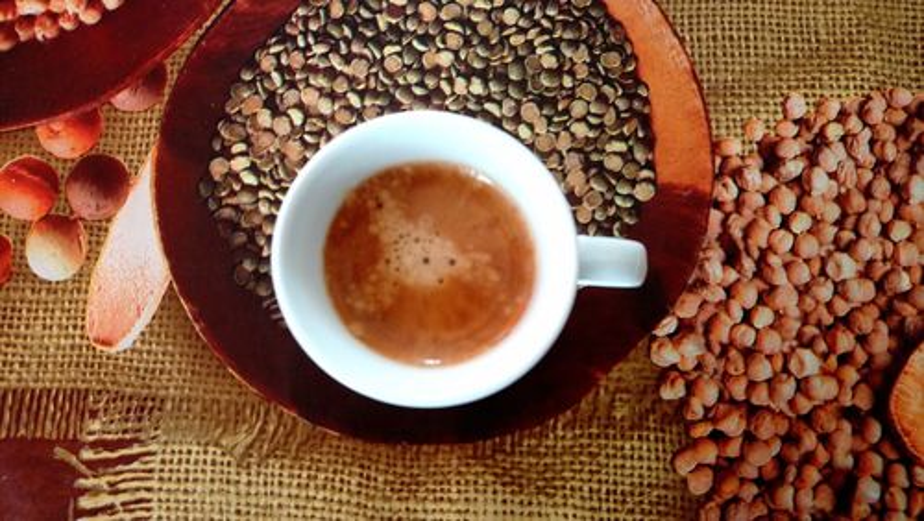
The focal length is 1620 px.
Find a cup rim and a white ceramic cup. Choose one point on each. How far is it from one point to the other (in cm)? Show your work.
Cup rim: pixel (446, 370), depth: about 36.3 cm
White ceramic cup: pixel (512, 181), depth: about 36.7 cm
Gap in the image plane: about 4.5 cm
Depth gap = 36.7 - 36.3 = 0.4 cm
Distance = sqrt(gap in the image plane^2 + depth gap^2) = sqrt(4.5^2 + 0.4^2) = 4.5 cm
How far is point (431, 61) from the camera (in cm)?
39.1
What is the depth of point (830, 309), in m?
0.387
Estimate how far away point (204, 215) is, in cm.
38.2
